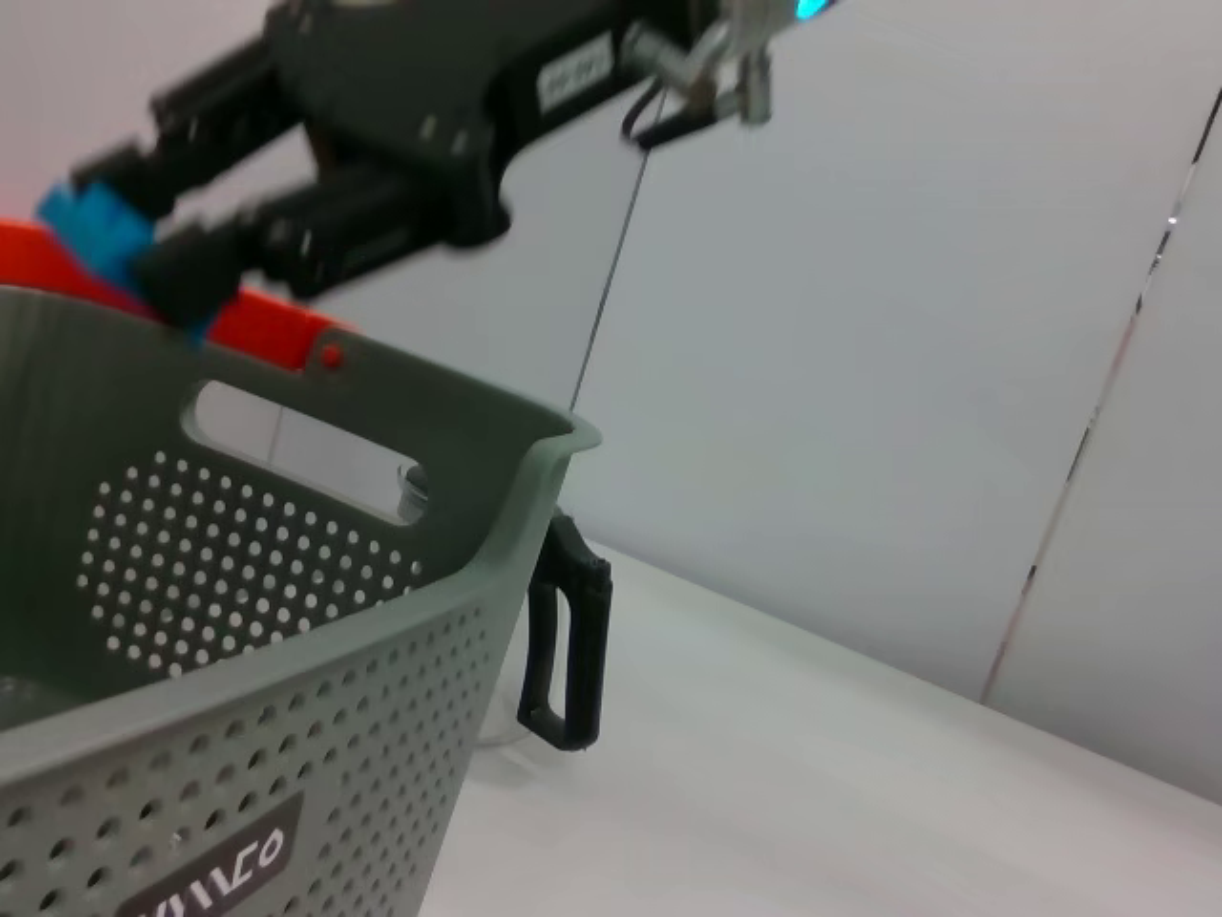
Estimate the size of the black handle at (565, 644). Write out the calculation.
True size ≈ 10.5 cm
Edge pixels: (556, 747), (576, 528)
Apparent size = √((576 − 556)² + (747 − 528)²) = 220 px
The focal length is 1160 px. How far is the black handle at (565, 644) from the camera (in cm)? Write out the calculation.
Distance from the camera = focal length × true size / apparent size = 1160 × 10.5 / 220 = 55.4 cm
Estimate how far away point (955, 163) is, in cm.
88.0
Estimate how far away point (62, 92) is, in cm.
56.9
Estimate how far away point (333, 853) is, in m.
0.30
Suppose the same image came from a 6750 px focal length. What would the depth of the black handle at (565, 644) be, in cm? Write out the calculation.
Distance from the camera = focal length × true size / apparent size = 6750 × 10.5 / 220 = 322.2 cm
